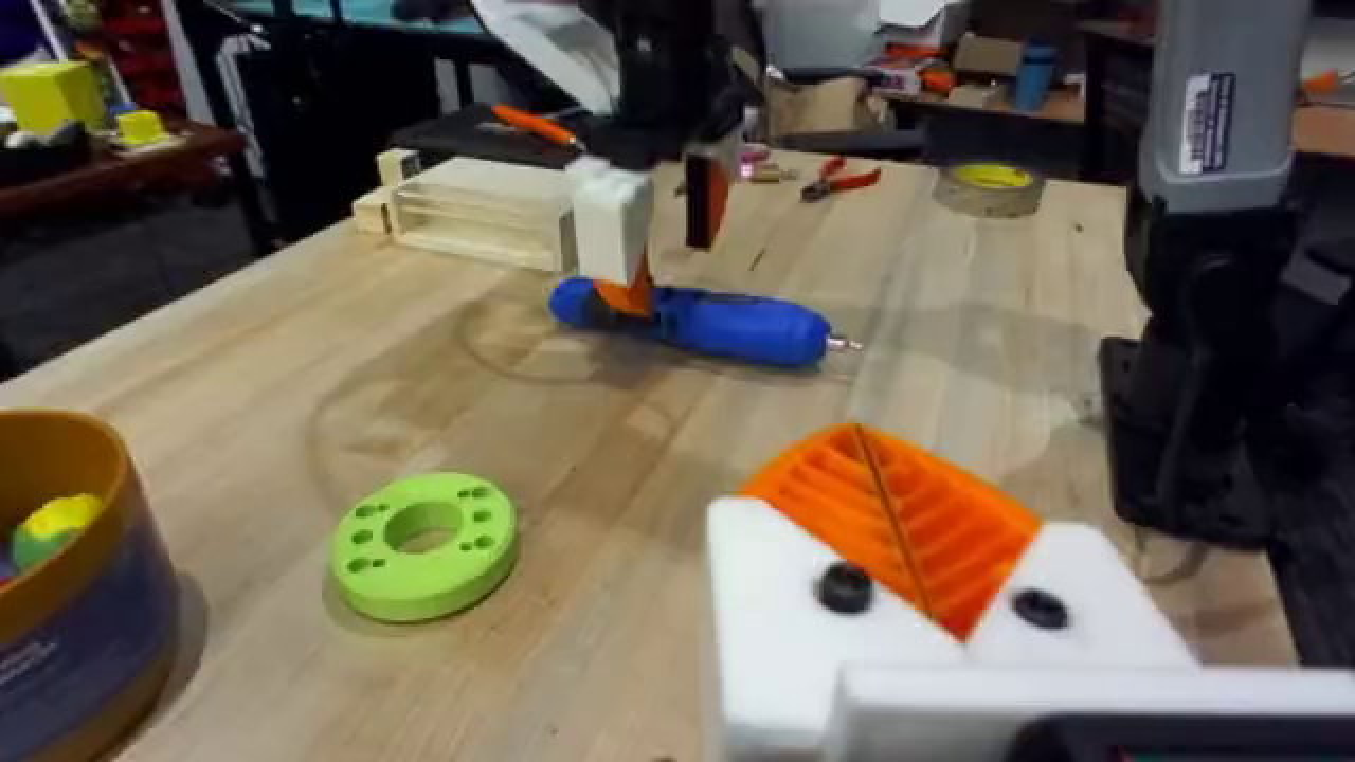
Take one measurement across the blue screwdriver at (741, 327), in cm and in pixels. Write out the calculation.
Actual size ≈ 22.8 cm
Endpoints: (551, 300), (859, 344)
Size in the image = sqrt((859 - 551)^2 + (344 - 300)^2) = 311 px
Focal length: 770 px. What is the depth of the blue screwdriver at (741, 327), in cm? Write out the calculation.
Distance from the camera = focal length * actual size / size in the image = 770 * 22.8 / 311 = 56.5 cm
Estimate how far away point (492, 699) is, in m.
0.322
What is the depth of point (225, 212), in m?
3.319
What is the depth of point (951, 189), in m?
0.792
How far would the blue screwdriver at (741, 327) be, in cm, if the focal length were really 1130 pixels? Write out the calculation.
Distance from the camera = focal length * actual size / size in the image = 1130 * 22.8 / 311 = 82.8 cm
